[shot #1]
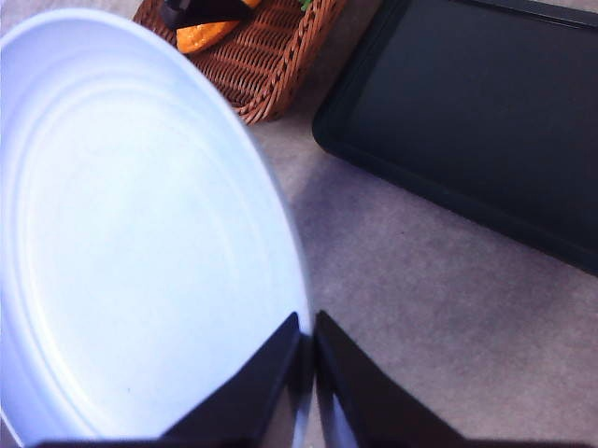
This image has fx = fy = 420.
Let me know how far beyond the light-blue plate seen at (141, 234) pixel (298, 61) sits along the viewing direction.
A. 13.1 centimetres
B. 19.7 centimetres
A
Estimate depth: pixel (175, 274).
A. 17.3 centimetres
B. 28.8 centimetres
A
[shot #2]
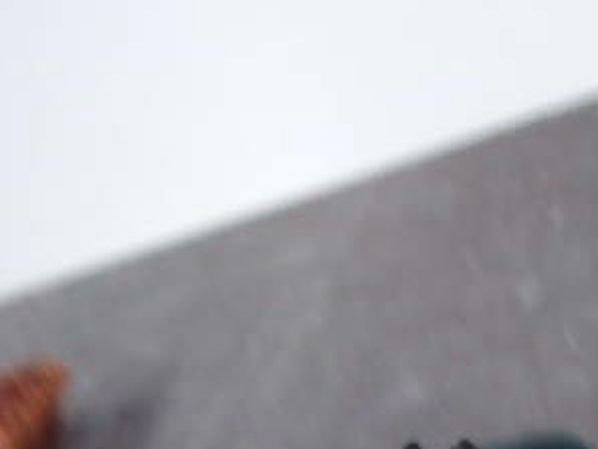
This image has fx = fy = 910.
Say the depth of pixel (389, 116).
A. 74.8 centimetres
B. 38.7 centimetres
A
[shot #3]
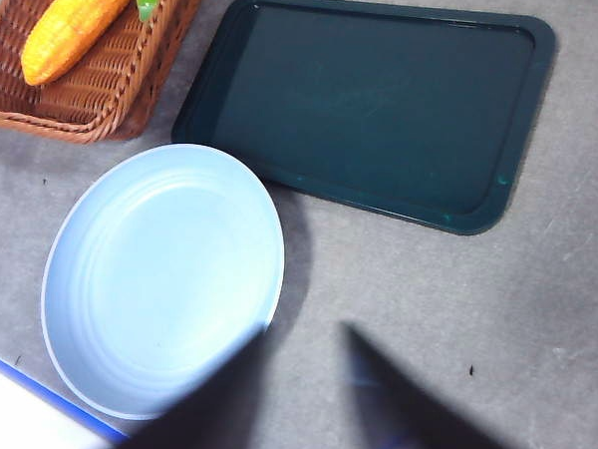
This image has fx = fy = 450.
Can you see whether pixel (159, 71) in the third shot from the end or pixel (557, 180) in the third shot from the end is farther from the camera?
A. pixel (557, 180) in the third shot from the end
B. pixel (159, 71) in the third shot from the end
A
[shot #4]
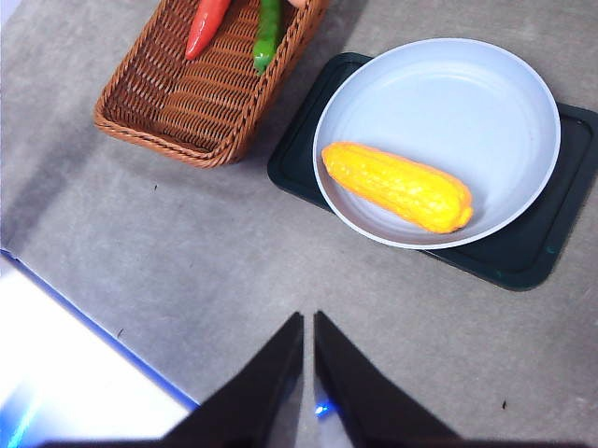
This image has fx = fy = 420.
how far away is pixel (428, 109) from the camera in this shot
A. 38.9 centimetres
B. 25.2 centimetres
A
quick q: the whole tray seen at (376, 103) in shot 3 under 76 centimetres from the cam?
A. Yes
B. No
A
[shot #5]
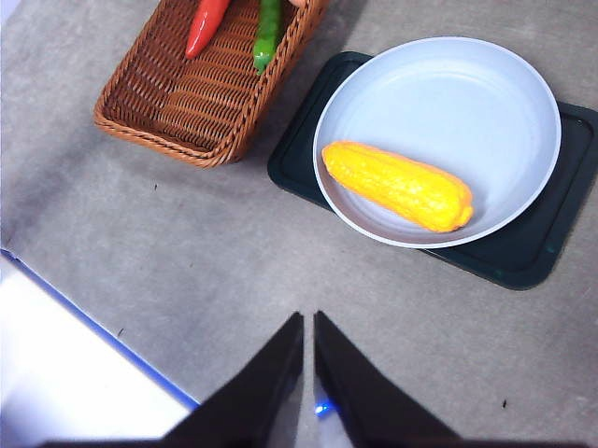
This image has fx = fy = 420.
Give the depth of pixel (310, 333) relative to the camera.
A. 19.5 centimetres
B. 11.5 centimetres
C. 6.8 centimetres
B
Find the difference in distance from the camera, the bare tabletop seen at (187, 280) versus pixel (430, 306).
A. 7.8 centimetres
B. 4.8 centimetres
A
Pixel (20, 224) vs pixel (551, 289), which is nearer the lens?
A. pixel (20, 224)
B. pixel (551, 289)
B
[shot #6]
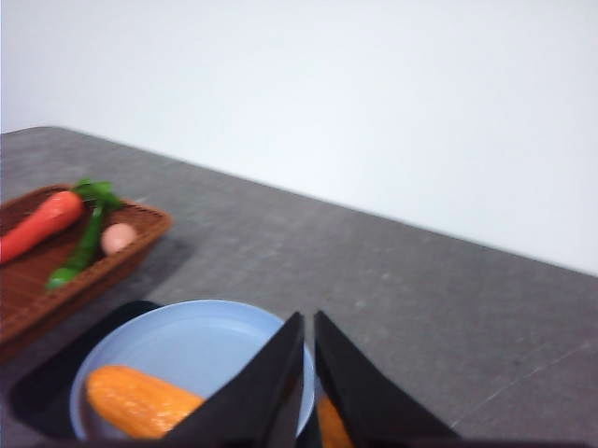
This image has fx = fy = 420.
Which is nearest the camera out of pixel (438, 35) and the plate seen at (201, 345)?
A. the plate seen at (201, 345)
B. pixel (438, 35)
A
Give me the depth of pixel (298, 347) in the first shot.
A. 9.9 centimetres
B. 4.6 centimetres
A
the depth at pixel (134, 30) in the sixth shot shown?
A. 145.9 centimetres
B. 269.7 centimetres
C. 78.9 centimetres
C
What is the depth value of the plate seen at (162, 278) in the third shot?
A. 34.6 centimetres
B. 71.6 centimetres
A
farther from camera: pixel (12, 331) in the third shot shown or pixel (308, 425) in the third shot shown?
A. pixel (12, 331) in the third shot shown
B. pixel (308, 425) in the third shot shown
A
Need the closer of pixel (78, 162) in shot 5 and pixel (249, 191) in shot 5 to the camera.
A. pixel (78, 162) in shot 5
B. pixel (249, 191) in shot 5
B
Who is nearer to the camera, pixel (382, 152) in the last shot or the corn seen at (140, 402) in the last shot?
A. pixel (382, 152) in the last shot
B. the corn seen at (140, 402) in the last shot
B
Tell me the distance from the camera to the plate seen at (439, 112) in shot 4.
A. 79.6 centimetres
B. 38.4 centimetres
B
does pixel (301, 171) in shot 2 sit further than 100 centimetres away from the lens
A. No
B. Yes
A
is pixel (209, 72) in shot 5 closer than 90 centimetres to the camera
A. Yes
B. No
A
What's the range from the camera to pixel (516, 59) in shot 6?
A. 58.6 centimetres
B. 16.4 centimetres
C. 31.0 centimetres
A
